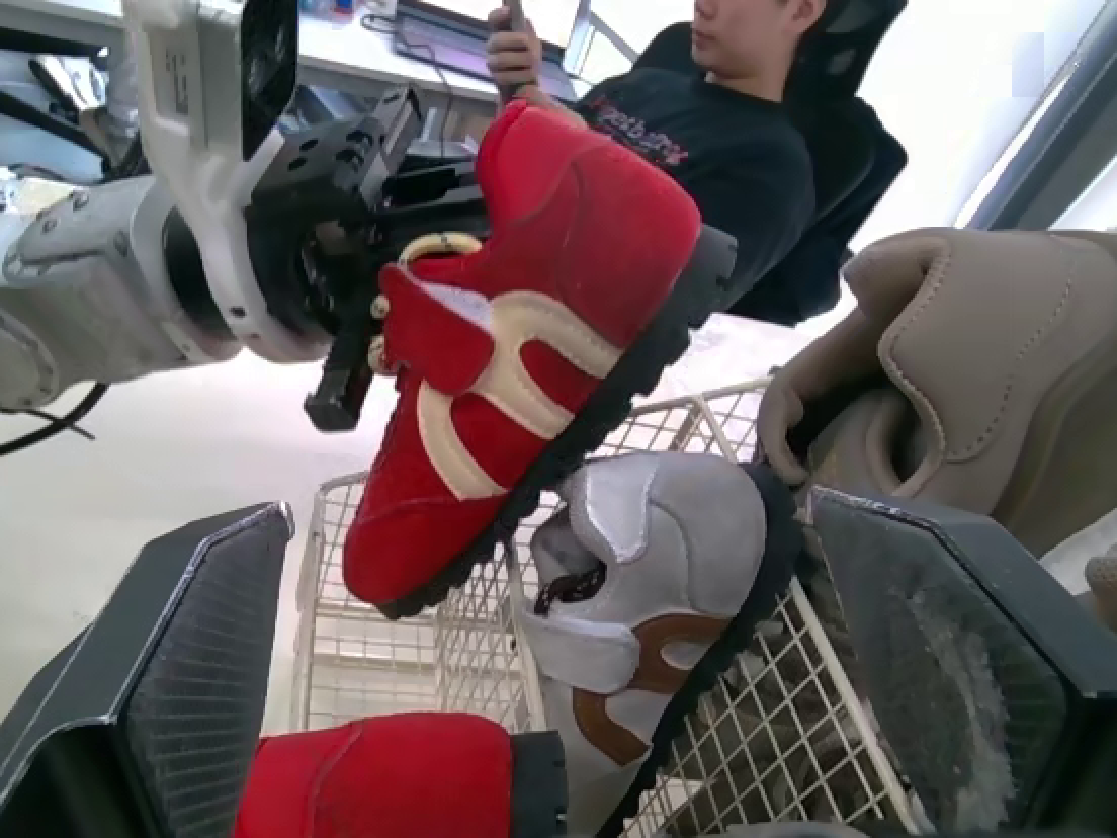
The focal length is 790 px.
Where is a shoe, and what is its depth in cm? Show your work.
Position in the image: (523, 339)
Opposite edges: (344, 566), (645, 162)
Apparent span = √((645 − 344)² + (566 − 162)²) = 504 px
True span ≈ 13.4 cm
Depth = focal length × true span ÷ apparent span = 790 × 13.4 ÷ 504 = 21.0 cm
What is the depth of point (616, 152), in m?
0.180
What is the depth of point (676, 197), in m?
0.181
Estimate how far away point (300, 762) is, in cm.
16.2
